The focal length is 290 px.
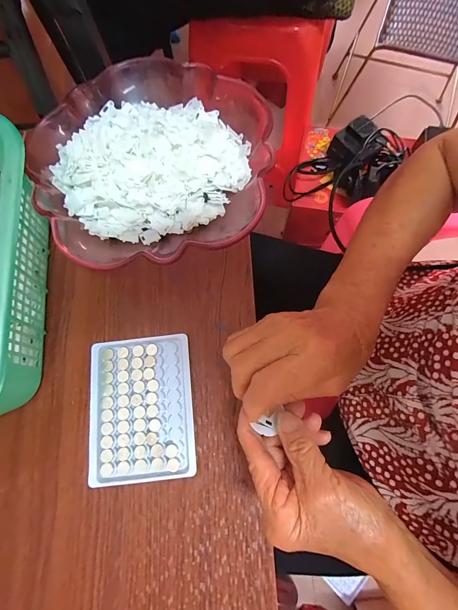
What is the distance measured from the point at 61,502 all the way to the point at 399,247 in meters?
0.377

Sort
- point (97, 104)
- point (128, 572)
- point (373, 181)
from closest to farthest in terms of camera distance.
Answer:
1. point (128, 572)
2. point (97, 104)
3. point (373, 181)

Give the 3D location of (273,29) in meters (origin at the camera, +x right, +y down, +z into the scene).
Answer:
(0.085, -0.524, 0.544)

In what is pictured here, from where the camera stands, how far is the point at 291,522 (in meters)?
0.184

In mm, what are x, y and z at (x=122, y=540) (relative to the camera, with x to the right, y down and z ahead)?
(-93, 206, 250)

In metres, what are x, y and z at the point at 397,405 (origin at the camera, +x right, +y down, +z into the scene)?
(0.155, 0.093, 0.263)

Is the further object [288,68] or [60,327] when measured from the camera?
[288,68]

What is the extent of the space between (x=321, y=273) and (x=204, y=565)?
14.20 inches

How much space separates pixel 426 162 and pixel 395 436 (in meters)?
0.262

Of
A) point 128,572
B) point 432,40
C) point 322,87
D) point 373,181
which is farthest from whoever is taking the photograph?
point 322,87

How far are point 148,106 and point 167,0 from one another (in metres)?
0.439

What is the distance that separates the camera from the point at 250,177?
30.7cm

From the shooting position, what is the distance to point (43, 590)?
9.53 inches

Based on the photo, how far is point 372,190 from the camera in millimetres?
465

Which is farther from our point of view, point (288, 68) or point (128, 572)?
point (288, 68)

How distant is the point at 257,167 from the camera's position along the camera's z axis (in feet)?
0.990

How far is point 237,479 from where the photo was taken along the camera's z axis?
0.869 feet

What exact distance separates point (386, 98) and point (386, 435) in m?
1.346

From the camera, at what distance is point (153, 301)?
1.022 ft

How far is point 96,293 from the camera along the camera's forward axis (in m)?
0.318

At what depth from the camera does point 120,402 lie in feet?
0.902

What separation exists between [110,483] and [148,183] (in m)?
0.298

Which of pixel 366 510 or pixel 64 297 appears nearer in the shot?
pixel 366 510
